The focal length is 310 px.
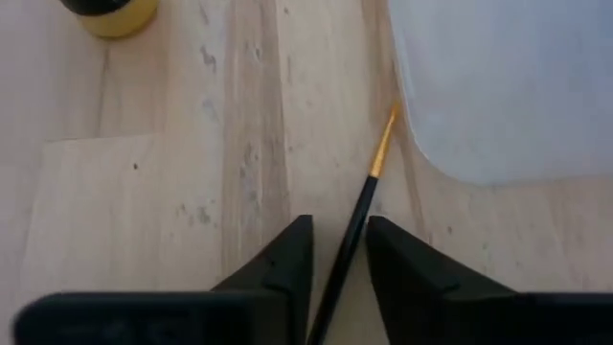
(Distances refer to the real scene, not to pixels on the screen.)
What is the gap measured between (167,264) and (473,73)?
10.7cm

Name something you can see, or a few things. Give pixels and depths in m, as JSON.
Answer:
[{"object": "thin dark paintbrush", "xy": [362, 207], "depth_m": 0.086}]

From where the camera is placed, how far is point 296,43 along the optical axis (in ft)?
0.315

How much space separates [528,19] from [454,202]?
0.237ft

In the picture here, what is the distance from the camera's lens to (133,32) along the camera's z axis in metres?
0.095

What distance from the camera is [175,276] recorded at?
3.18 inches

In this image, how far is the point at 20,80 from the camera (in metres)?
0.086

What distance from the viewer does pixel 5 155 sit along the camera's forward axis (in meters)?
0.082

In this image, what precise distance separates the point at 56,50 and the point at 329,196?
8.9 cm

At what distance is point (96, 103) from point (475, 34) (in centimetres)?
11.9

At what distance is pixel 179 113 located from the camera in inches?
3.46

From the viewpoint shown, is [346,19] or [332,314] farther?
[346,19]

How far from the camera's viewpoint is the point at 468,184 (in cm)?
9.0

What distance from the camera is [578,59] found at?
105 millimetres

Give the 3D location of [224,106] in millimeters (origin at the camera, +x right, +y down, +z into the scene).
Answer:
(-24, -19, 89)

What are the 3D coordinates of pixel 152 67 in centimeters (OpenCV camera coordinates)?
(-4.5, -3.1, 9.1)
